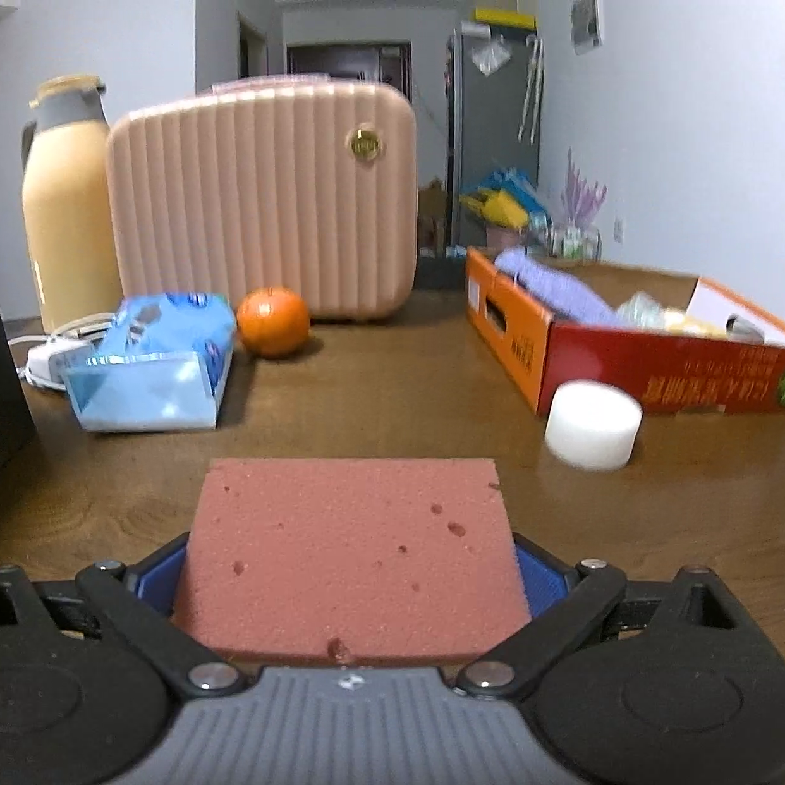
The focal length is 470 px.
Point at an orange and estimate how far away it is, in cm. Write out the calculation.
Position in the image: (273, 318)
Opposite edges: (269, 287), (278, 357)
Apparent size = √((278 − 269)² + (357 − 287)²) = 71 px
True size ≈ 6.2 cm
Distance from the camera = focal length × true size ÷ apparent size = 470 × 6.2 ÷ 71 = 41.0 cm
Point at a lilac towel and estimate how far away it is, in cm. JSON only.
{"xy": [557, 289], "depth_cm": 33.5}
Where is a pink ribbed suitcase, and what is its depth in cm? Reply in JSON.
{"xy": [241, 186], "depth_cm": 39.0}
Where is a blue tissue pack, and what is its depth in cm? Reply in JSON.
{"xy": [157, 372], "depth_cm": 28.4}
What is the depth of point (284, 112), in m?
0.35
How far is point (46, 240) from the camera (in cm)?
42.4
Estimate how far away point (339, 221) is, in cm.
40.7
